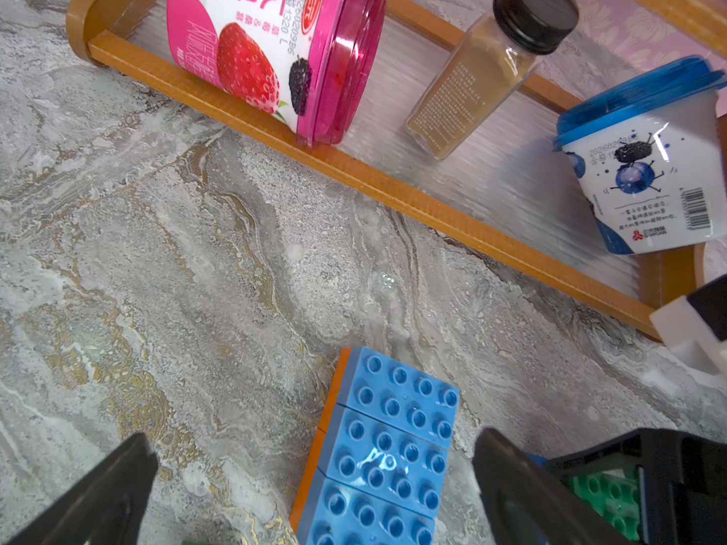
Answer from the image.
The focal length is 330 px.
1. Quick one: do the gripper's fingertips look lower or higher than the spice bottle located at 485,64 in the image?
lower
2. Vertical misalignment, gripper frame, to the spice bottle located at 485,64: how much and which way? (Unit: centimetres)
up by 9.5
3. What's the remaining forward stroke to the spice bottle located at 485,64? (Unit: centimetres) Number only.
15.6
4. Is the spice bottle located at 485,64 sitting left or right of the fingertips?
right
